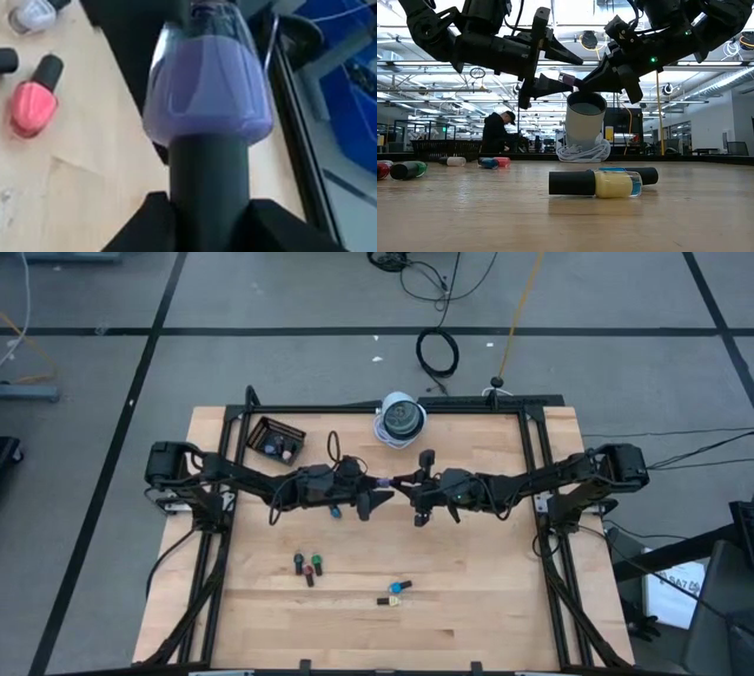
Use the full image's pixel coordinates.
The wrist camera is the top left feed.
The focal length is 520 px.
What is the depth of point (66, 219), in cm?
28.2
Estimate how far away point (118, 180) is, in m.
0.326
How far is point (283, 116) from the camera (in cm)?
53.7
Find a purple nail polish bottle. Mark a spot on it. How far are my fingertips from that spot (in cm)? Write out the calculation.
Where the fingertips would meet: pixel (204, 218), depth: about 10.9 cm
Purple nail polish bottle: pixel (210, 92), depth: about 10.1 cm
Ahead = object depth - fingertip depth = 10.1 - 10.9 = -0.8 cm
Right of the fingertips: about 0.0 cm
Down from the fingertips: about -2.6 cm
Distance = sqrt(ahead^2 + right^2 + down^2) = sqrt((-0.8)^2 + 0.0^2 + (-2.6)^2) = 2.7 cm
